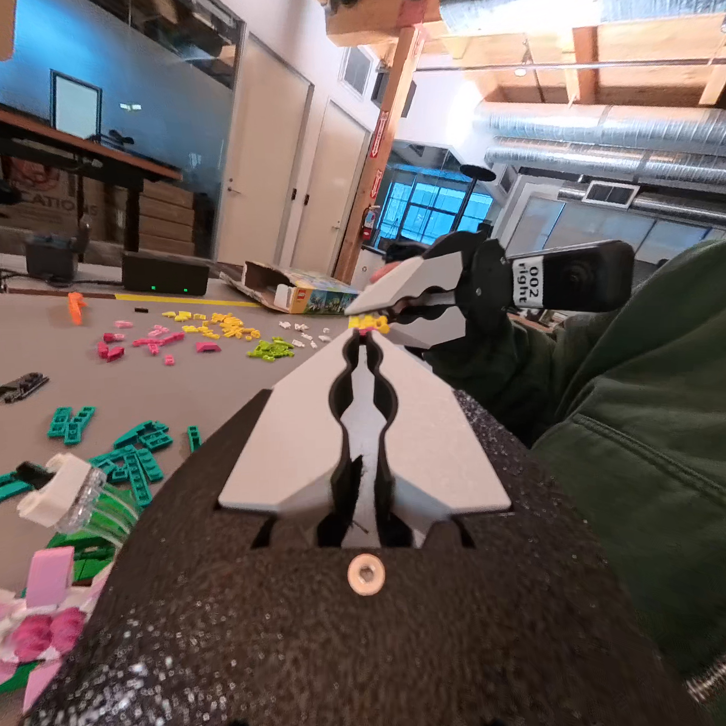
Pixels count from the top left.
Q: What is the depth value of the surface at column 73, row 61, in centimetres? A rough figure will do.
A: 247cm.
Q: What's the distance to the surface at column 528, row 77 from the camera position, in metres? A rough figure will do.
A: 4.06m.
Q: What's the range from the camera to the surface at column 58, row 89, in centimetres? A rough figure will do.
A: 167cm.
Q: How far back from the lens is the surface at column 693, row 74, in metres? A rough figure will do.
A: 3.19m.
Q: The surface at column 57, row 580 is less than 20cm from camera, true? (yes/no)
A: Yes.
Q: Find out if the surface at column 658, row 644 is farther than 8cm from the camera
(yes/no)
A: Yes.
